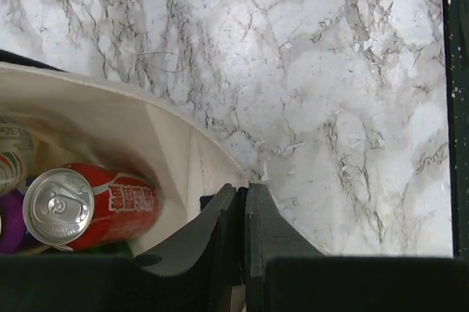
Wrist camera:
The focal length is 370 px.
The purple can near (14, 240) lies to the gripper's left.
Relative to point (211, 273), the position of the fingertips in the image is higher.
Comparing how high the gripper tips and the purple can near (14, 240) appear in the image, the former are higher.
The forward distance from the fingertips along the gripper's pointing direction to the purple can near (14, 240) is 4.0 centimetres.
